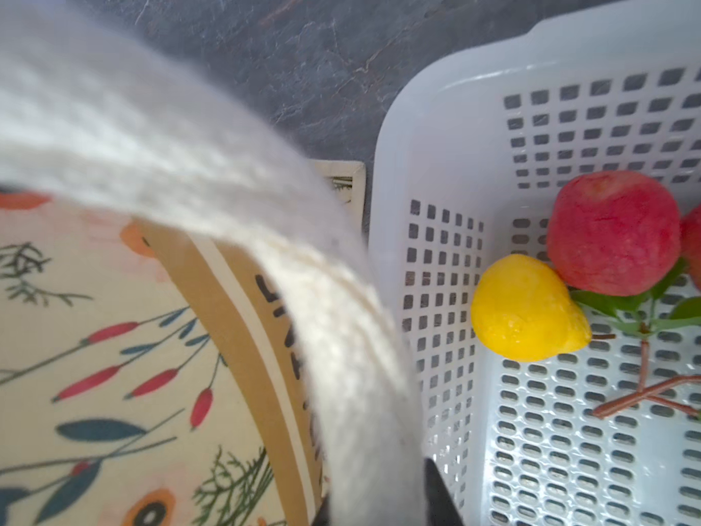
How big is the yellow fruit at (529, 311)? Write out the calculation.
Physical size ~ 5.0 cm
Opposite edges: (482, 343), (566, 286)
Apparent size = sqrt((566 - 482)**2 + (343 - 286)**2) = 102 px
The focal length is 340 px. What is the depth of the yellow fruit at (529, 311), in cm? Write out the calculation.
Depth = focal length * physical size / apparent size = 340 * 5.0 / 102 = 16.7 cm
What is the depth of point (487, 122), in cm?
15.4
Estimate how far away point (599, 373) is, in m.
0.20
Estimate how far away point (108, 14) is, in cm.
45.0
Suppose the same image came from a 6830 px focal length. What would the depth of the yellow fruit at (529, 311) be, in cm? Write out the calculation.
Depth = focal length * physical size / apparent size = 6830 * 5.0 / 102 = 334.8 cm
